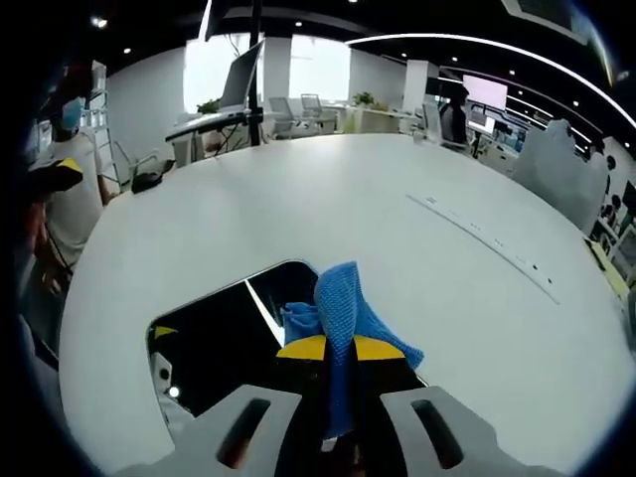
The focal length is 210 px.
[request] Estimate how far point (418,84) lies from point (435,293) in the physical scene. Round it. Write numbers in words.
[reply] six hundred fifty-one centimetres
[request] What is the depth value of point (179,283)? Round it. Write numbers in words.
[reply] sixteen centimetres
[request] distance from camera to point (381,68)? Round it. Write numbers in words.
[reply] four hundred twelve centimetres
[request] Measure the straight-line distance from point (179,283) to point (381,68). Round it. Write numbers in words.
[reply] six hundred forty-five centimetres
[request] camera to point (435,293) distance pls
Round it. Write numbers in words.
[reply] seventeen centimetres
[request] depth from camera for point (418,84)
Round it. Write numbers in words.
[reply] four hundred twenty-four centimetres
